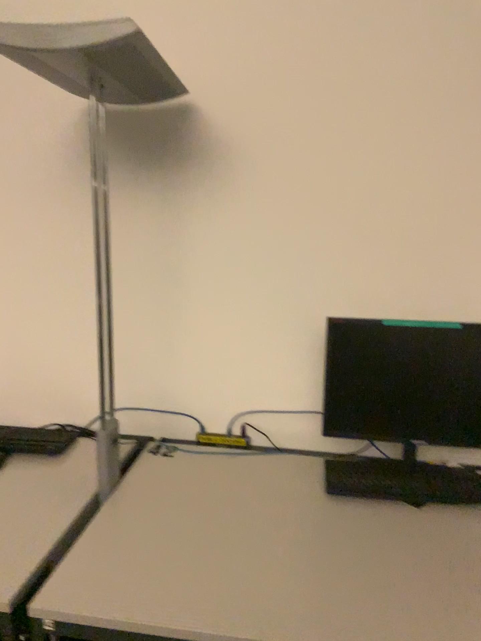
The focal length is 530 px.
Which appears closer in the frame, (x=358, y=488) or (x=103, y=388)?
(x=358, y=488)

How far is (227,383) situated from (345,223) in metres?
0.69

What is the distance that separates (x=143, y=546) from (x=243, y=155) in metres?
1.19

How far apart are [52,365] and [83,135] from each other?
845mm

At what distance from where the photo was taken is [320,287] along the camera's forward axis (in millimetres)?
1791

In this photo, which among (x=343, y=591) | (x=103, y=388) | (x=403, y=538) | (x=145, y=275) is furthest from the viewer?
(x=145, y=275)

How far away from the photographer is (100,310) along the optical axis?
6.29ft

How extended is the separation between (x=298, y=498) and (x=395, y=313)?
2.24 ft

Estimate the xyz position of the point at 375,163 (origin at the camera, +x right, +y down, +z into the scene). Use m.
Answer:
(0.43, -0.48, 1.68)

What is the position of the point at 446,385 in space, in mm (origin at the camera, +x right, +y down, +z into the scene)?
(594, 208, 1534)

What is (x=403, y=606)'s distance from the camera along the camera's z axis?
3.65 feet

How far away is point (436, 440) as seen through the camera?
1.54 m

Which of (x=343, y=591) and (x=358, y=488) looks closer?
(x=343, y=591)

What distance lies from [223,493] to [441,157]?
1206 millimetres

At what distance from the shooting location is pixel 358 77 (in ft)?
5.36

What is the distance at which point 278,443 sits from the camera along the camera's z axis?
1908 mm

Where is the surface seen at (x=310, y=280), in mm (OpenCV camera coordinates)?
(239, -111, 1791)

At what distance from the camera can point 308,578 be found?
119cm

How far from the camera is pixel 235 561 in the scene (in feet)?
4.06

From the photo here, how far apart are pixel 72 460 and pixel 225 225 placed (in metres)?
0.91

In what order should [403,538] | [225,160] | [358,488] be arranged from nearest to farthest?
[403,538] → [358,488] → [225,160]

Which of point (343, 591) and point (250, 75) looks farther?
point (250, 75)

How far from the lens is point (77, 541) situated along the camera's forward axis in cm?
130
